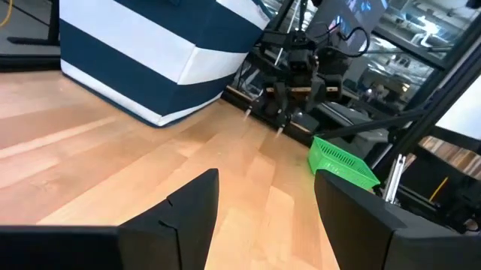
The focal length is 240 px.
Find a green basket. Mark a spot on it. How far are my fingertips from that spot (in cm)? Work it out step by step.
Where the fingertips would meet: pixel (265, 180), depth ≈ 11.0 cm
Green basket: pixel (326, 162), depth ≈ 54.6 cm
Ahead = object depth − fingertip depth = 54.6 − 11.0 = 43.6 cm
Right of the fingertips ≈ 17.9 cm
Down from the fingertips ≈ 3.6 cm
Straight-line distance = √(ahead² + right² + down²) = √(43.6² + 17.9² + 3.6²) = 47.3 cm
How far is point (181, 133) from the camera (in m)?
0.42
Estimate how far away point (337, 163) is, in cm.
54.6
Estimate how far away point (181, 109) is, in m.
0.41
